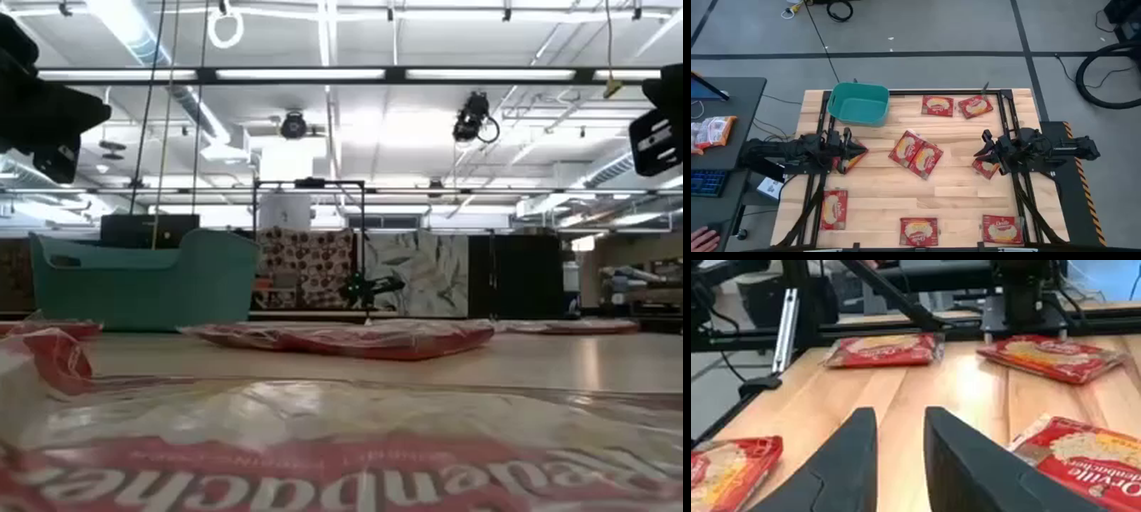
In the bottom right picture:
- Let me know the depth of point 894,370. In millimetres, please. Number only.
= 679
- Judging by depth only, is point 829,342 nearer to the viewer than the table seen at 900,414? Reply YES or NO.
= NO
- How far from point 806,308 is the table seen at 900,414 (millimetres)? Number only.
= 342
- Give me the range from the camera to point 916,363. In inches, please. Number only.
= 27.3
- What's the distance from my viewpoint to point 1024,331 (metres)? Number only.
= 0.739
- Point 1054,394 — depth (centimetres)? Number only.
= 56.2
